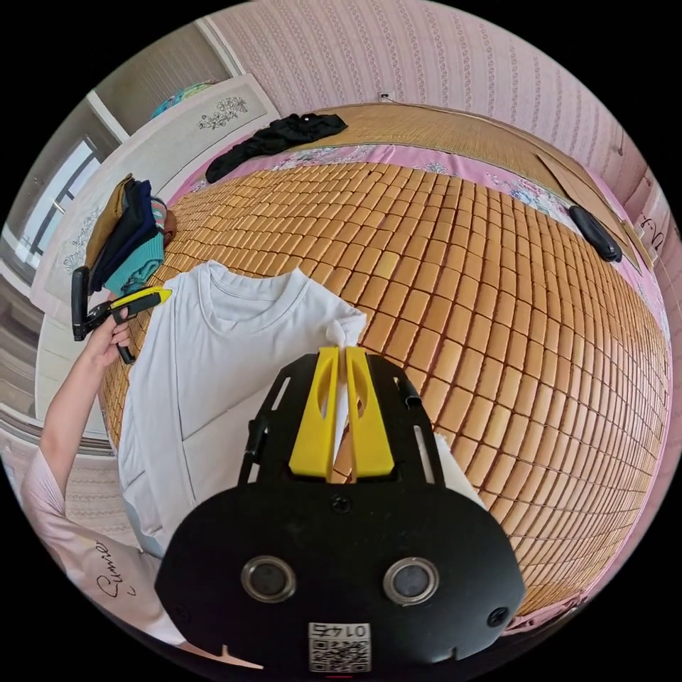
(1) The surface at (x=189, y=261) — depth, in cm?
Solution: 31.0
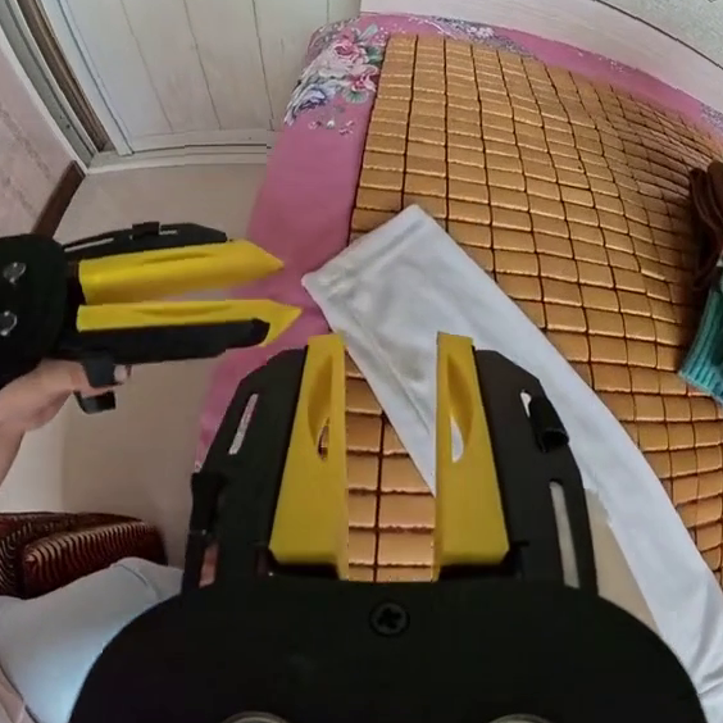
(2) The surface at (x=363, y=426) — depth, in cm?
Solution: 20.8
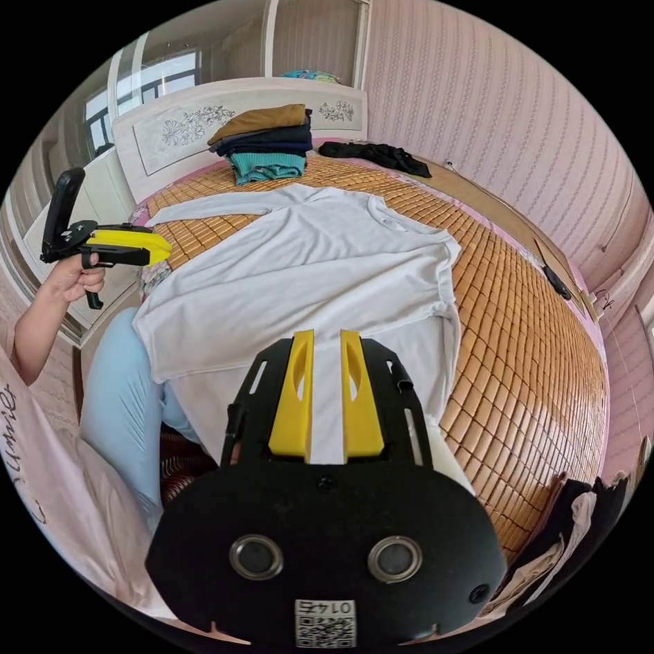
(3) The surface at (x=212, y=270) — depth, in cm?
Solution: 26.9
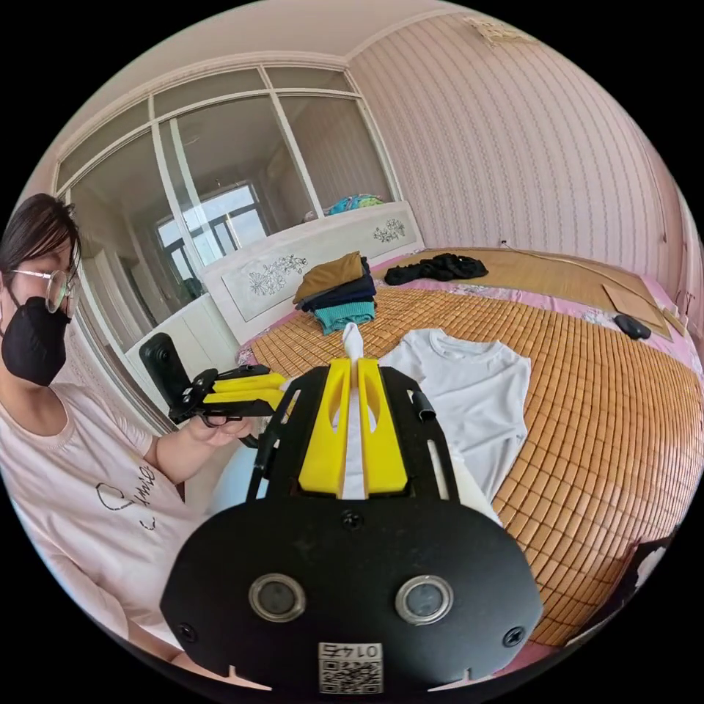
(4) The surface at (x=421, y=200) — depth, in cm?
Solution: 141.3
